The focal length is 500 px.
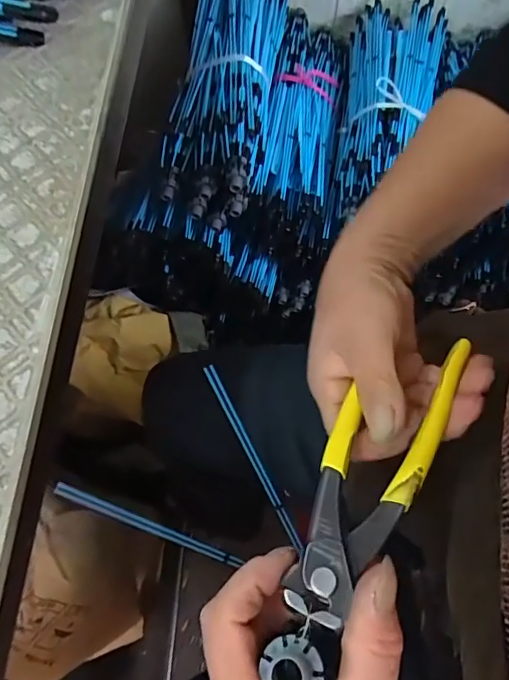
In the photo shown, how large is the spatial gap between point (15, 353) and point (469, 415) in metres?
0.24

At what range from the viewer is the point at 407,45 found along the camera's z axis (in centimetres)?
69.6

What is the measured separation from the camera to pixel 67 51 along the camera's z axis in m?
0.37

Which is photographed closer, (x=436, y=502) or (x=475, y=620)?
(x=475, y=620)

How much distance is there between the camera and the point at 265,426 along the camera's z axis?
454 mm

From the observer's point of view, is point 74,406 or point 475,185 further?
point 74,406

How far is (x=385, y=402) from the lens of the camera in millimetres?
231

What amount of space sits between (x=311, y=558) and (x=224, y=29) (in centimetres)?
67.4

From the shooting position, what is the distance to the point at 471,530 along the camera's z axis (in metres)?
0.26

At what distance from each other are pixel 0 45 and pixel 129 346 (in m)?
0.44

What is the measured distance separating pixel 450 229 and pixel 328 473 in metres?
0.17

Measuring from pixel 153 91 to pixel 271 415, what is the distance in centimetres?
62.6

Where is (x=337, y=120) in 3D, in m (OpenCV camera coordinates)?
(0.123, -0.325, 0.732)

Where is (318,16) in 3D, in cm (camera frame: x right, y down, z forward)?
(10.2, -51.0, 78.1)

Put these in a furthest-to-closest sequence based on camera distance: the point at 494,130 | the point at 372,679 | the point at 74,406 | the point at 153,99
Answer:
the point at 153,99
the point at 74,406
the point at 494,130
the point at 372,679

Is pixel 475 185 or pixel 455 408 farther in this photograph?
pixel 475 185

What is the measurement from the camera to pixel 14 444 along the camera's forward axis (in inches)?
10.10

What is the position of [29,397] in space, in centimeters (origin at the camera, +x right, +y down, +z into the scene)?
(-11.8, 3.0, 26.6)

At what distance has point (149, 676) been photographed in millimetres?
903

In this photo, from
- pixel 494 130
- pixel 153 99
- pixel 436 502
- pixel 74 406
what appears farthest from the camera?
pixel 153 99

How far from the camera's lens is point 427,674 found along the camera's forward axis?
1.099 feet

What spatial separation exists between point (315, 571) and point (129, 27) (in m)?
0.43

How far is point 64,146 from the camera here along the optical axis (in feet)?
1.09
